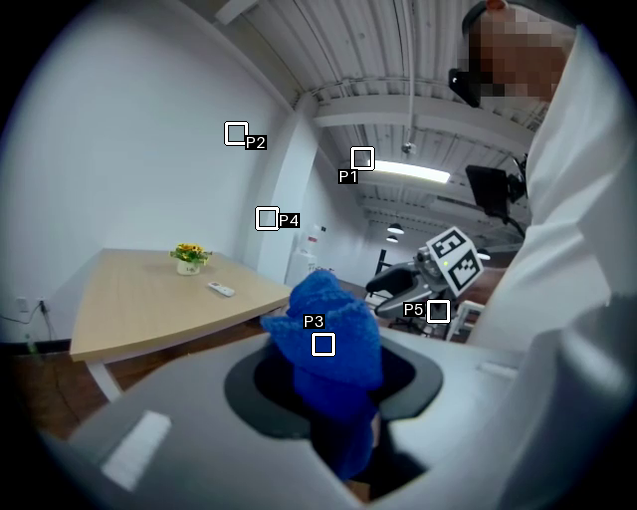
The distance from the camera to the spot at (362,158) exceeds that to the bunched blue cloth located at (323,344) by 271cm.
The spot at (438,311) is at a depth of 21cm.
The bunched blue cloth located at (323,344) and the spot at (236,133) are 171cm apart.
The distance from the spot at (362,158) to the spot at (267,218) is 248cm.
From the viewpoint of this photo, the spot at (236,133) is 107cm away.
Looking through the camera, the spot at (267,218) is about 143cm away.
